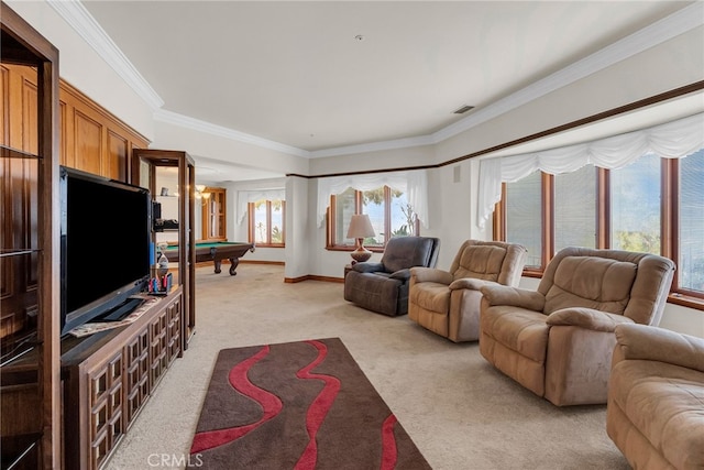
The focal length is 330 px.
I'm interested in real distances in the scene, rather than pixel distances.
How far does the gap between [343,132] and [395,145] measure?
1.06 meters

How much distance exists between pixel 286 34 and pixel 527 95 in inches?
101

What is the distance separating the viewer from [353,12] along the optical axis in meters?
2.21

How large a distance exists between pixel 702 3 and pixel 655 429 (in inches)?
102

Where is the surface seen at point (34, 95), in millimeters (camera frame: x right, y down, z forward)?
(-1736, -764, 1798)

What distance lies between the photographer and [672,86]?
2.29 meters

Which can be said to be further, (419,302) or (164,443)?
(419,302)

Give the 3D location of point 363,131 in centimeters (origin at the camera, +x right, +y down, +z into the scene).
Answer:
(18, -163, 517)

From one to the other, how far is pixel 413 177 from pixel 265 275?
12.9ft

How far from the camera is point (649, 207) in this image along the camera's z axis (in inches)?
129

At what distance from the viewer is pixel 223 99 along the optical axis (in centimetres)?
377

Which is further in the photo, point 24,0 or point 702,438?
point 24,0

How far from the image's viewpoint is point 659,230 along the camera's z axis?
10.5 feet

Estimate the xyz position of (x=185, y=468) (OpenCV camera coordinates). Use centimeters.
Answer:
(-81, 114, 160)

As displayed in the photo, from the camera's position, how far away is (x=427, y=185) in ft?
18.1

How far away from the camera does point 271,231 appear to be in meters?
9.31

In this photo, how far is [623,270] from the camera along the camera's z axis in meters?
2.35

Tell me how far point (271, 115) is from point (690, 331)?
4839 mm

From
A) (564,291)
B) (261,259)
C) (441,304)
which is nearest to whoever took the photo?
(564,291)

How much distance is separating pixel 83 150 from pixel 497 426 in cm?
340

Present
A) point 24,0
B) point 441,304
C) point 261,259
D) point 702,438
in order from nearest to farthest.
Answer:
point 702,438
point 24,0
point 441,304
point 261,259

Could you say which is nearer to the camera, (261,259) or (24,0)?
(24,0)

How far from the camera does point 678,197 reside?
3049 millimetres
